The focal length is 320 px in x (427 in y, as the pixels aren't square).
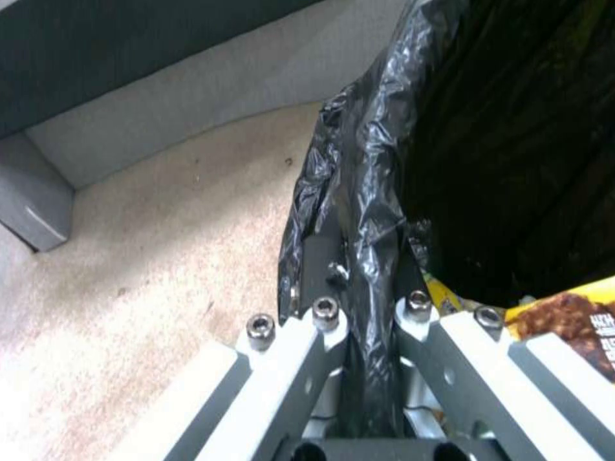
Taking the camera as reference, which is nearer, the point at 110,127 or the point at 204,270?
the point at 204,270

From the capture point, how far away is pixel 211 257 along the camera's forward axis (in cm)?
47.8

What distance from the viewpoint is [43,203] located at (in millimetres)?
519

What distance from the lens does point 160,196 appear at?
22.50 inches

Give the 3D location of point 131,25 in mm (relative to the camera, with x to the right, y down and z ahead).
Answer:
(-232, -203, 408)

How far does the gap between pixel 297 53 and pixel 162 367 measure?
1.498ft

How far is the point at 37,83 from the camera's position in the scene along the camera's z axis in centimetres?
41.3

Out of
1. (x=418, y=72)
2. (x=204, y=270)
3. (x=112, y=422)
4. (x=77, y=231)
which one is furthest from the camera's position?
(x=77, y=231)

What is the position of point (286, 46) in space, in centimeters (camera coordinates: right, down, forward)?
(-3.9, -25.3, 57.2)

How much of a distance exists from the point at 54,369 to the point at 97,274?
0.389 ft

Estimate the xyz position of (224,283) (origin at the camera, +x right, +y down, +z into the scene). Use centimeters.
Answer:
(-12.1, 5.8, 45.1)

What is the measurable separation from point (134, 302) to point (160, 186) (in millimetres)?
188

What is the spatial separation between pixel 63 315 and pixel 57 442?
15.1 cm

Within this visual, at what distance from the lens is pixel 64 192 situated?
0.572 meters

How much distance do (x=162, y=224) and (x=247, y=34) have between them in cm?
28.7

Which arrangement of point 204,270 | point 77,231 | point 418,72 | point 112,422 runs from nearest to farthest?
point 418,72
point 112,422
point 204,270
point 77,231

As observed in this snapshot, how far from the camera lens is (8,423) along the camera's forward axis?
16.06 inches

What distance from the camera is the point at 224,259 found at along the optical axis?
47.0 cm

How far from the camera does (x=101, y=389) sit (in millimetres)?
406

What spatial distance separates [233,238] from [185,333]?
0.409ft

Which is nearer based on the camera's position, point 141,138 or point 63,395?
point 63,395

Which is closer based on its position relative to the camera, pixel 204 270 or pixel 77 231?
pixel 204 270

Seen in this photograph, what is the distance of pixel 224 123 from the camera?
65.1cm
